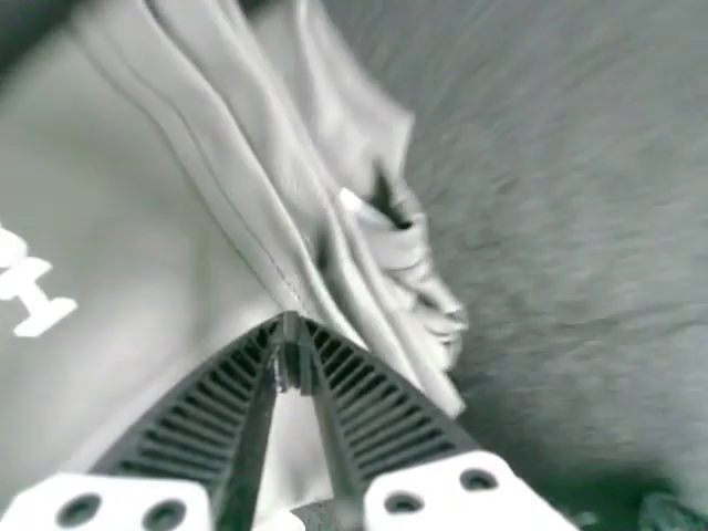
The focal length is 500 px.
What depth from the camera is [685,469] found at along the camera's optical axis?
152 millimetres

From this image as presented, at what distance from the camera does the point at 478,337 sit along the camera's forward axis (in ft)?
0.491

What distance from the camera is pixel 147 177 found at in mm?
148

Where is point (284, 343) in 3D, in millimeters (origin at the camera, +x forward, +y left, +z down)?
(130, 15, 22)

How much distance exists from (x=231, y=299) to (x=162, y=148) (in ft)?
0.161

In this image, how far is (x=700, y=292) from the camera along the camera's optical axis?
0.137 metres

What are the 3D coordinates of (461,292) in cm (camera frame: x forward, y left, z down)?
(14.6, -3.5, 1.0)

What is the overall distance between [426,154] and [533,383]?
7.6cm

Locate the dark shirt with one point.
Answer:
(121,210)

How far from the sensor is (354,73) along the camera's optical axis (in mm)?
134

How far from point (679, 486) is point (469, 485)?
11.3 cm

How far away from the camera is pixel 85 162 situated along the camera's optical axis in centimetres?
14.4

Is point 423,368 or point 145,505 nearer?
point 145,505

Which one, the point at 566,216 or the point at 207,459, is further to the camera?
the point at 566,216

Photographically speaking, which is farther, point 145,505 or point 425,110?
point 425,110

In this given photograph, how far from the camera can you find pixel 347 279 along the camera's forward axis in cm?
14.8

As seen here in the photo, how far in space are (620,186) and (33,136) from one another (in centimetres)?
15.9

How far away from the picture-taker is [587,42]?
4.97 inches
